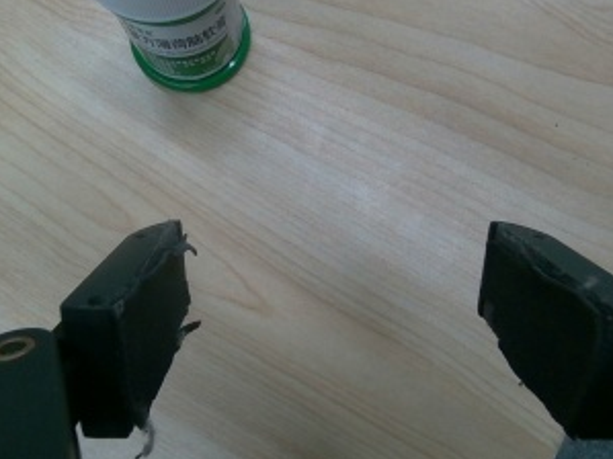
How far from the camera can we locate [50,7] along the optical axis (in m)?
0.145

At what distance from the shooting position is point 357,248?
0.140 meters

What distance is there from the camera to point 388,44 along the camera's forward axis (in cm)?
14.9

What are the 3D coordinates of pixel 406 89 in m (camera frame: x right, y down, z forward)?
(0.033, -0.046, 0.147)

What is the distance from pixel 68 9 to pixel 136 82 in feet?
0.115

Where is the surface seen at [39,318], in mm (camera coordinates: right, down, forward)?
(-80, 27, 133)

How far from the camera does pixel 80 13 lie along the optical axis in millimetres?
145

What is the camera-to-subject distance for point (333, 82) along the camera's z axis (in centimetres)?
14.6

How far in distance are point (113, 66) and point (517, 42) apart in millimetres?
136

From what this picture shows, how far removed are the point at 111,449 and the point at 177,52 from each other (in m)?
0.115

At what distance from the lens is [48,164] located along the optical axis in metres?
0.138

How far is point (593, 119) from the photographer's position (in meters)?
0.149

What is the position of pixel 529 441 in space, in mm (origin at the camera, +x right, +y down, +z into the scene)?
(67, 64, 135)

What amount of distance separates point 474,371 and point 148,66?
139 mm

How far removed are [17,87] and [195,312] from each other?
9.3 centimetres

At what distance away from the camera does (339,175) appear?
0.468 ft

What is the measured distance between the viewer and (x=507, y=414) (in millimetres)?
136

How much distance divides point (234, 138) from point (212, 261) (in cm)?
4.0
